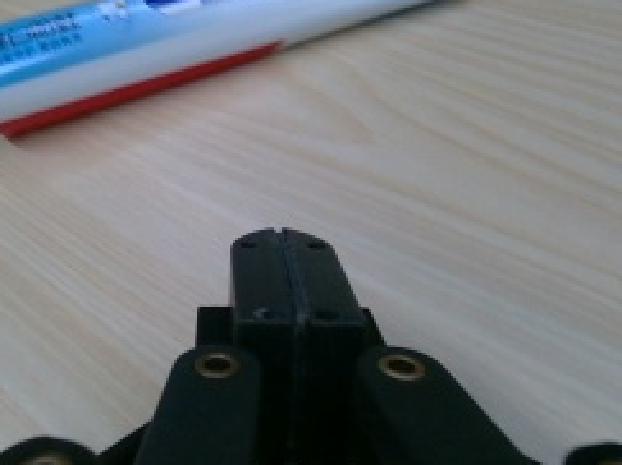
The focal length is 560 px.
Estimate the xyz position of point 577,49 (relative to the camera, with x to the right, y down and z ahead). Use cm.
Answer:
(9.1, -6.4, 21.0)

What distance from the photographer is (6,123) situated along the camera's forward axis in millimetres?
182

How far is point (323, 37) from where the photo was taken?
219 mm

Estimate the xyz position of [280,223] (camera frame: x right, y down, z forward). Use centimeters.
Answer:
(-1.0, -0.3, 17.3)

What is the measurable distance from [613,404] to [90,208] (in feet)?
0.513

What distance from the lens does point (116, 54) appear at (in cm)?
18.4

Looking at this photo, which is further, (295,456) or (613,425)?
(613,425)

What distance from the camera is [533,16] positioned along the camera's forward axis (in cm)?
22.0

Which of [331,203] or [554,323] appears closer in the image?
[554,323]

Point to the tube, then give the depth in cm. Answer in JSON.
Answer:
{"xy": [193, 24], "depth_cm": 19.1}

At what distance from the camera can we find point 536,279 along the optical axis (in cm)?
16.3

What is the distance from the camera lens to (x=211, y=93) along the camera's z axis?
0.205 metres

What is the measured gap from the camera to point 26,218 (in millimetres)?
176

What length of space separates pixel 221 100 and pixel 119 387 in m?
0.109

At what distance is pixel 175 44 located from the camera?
0.191m

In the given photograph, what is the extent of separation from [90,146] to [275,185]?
0.230 feet

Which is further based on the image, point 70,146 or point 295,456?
point 70,146

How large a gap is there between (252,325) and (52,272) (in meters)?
0.116
